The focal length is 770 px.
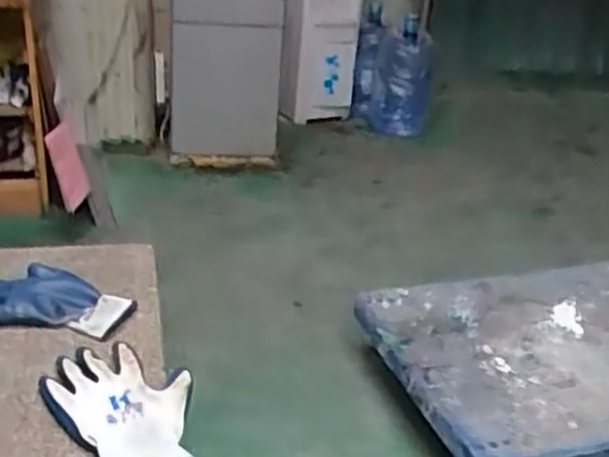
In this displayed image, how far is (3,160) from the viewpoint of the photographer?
2.132m

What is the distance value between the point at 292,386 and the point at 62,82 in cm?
137.5

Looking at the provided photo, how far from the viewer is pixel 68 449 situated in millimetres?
732

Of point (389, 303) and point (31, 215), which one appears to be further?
point (31, 215)

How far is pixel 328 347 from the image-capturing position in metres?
1.757

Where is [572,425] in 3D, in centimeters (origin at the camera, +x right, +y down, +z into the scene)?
(49.2, 36.2, 140.4)

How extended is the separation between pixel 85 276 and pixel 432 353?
783mm

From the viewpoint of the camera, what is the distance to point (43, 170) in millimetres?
2126

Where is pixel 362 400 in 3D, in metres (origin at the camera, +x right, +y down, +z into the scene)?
(0.119, 0.354, 1.587)

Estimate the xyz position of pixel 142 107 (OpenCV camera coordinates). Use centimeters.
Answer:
(-53.6, -40.2, 256.8)

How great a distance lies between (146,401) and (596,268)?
1349 millimetres

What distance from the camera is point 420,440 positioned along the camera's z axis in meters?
1.499

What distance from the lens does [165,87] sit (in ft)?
8.100

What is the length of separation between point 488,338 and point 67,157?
1218mm

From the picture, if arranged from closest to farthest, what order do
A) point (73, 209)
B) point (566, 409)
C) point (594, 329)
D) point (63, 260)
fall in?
point (63, 260), point (566, 409), point (594, 329), point (73, 209)

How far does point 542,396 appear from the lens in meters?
1.463

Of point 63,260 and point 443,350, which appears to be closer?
point 63,260

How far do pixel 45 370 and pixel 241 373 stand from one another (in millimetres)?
861

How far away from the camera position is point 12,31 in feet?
6.695

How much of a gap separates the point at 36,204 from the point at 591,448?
157.9cm

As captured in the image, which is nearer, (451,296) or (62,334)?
(62,334)

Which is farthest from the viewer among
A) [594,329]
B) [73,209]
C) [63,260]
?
[73,209]

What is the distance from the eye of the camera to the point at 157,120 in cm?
257.7
